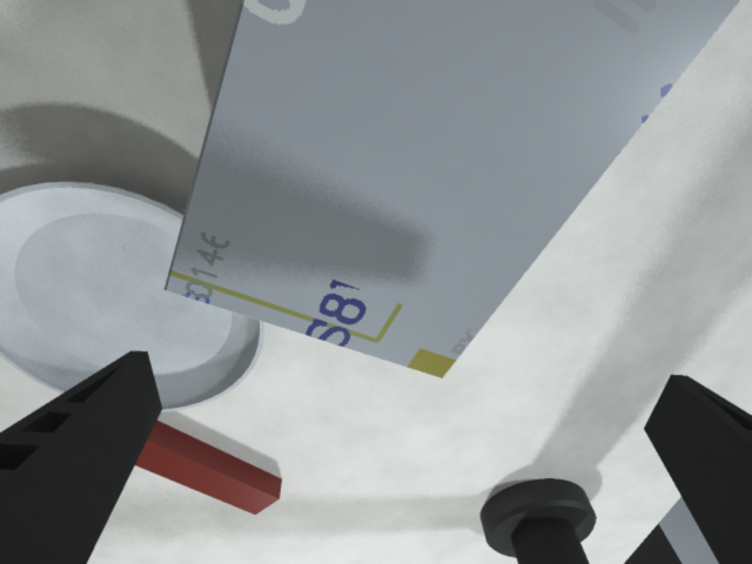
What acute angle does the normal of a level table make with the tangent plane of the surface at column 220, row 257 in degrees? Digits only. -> 90
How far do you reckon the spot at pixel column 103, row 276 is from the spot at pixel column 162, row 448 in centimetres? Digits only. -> 12
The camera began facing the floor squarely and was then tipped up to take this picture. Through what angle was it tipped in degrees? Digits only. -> 34
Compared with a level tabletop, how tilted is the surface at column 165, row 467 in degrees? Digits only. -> 0
